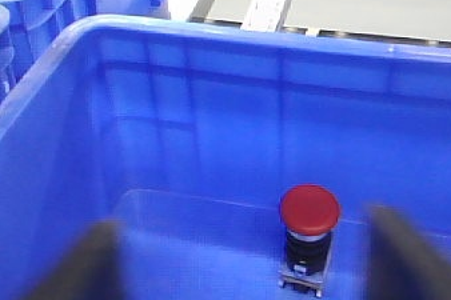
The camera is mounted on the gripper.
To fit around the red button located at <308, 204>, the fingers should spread 38 millimeters.
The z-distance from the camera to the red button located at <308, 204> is 424 millimeters.
